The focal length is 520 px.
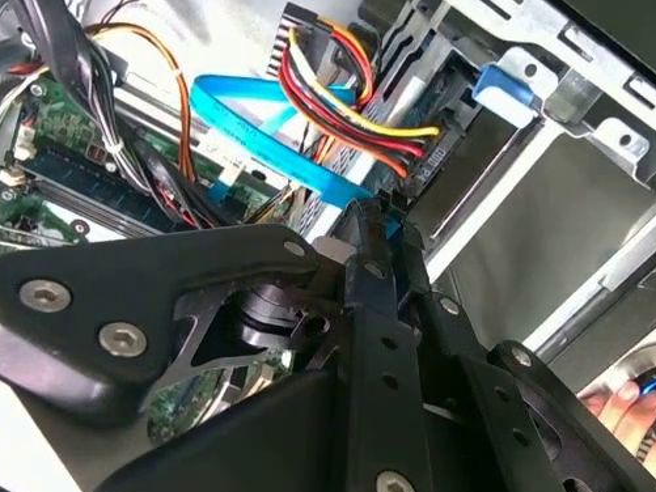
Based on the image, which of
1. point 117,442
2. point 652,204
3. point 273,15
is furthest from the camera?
point 273,15

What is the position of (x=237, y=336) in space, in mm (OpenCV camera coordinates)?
(-19, 19, 107)

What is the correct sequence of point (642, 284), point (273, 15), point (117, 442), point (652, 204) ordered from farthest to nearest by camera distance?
point (273, 15), point (652, 204), point (642, 284), point (117, 442)

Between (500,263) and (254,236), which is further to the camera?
(500,263)

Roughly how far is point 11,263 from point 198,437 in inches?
1.40

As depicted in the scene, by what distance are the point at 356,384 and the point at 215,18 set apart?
256 millimetres

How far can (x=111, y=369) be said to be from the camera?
0.065 m

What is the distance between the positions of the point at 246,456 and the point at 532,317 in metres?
0.178

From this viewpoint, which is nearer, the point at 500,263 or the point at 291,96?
the point at 291,96

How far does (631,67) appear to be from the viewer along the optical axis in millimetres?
125

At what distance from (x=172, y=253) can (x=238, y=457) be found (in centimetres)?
4.0

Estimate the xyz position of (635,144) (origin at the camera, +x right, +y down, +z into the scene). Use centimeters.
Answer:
(8.7, -2.9, 14.5)

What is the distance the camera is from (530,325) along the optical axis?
0.700ft

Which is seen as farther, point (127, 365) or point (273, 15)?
point (273, 15)

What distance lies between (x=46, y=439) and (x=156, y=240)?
0.039 meters

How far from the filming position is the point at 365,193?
0.536 ft

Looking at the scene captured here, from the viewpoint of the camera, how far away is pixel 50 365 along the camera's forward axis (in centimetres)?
6.4

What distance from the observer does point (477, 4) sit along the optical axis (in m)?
0.120

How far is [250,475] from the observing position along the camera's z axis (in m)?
0.063

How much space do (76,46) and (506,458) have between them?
198 mm

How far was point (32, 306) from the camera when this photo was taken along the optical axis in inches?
2.67

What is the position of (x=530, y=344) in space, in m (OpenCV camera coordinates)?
(0.069, 0.034, 0.173)

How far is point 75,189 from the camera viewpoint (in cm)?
28.2
